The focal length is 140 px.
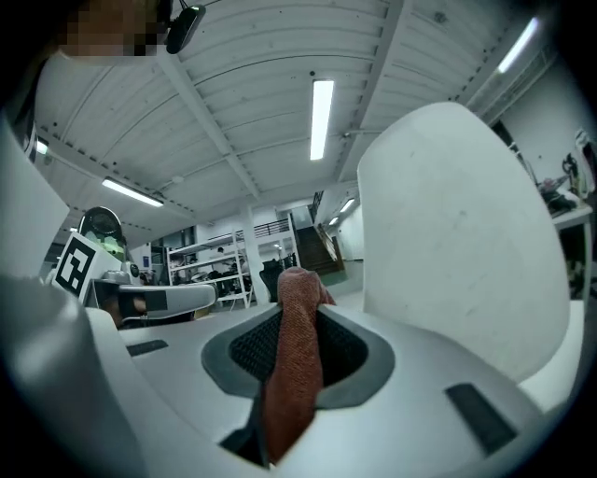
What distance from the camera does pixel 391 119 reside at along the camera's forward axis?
1.769 m

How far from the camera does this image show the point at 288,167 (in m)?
2.749

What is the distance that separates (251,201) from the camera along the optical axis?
335.5cm

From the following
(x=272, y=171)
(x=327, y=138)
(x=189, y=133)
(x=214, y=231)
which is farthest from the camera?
(x=214, y=231)

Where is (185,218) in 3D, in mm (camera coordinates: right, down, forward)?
(-3124, -420, 3235)

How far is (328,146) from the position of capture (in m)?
2.322

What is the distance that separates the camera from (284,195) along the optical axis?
11.122 feet

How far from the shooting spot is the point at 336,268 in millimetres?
5015

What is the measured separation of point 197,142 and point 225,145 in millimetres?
446

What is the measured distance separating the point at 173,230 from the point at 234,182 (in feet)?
8.554

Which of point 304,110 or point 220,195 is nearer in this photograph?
point 304,110

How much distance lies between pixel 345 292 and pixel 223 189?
3623 millimetres

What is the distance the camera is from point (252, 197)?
3.364m

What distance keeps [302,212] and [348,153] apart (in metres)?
4.120

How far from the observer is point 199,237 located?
489.7 centimetres

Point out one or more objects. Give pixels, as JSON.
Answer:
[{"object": "red-brown cloth", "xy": [294, 374]}]

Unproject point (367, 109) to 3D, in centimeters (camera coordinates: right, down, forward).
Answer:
(93.1, -168.9, 142.6)

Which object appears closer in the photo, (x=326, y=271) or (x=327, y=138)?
(x=327, y=138)
